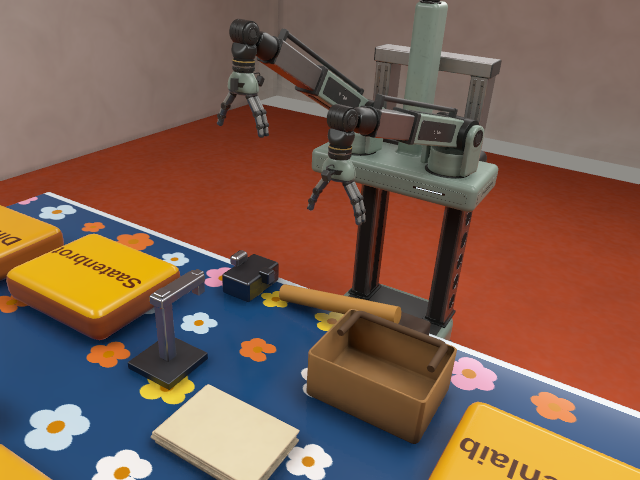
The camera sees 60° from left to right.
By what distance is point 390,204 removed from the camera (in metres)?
3.980

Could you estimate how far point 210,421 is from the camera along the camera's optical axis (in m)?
1.026

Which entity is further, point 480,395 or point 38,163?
point 38,163

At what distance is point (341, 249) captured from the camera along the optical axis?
10.975ft

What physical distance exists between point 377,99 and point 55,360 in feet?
3.215

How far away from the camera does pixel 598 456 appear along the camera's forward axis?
92.8cm

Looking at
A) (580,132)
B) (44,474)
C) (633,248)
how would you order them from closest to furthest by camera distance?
(44,474), (633,248), (580,132)

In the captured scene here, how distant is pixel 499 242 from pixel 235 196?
72.32 inches

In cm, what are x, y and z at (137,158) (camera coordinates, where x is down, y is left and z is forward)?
(-66.9, 149.9, 453.2)

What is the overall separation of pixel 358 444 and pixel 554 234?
120.95 inches

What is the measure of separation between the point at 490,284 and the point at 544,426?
80.54 inches

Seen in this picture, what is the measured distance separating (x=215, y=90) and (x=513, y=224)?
3394 mm

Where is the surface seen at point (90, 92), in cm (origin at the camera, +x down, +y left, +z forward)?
(-118.1, 183.8, 441.8)

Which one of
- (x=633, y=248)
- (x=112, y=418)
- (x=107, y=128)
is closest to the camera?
(x=112, y=418)

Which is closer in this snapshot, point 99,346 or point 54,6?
point 99,346

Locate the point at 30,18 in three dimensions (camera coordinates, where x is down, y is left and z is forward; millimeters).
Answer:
(-1540, 2013, 3836)

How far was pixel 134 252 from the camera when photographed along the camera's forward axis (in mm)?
1445

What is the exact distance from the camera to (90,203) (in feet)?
12.233

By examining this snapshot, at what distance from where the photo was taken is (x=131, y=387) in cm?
113.4

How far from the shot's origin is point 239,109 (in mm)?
6029

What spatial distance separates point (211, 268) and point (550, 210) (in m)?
3.192

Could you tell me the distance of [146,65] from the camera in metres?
4.831
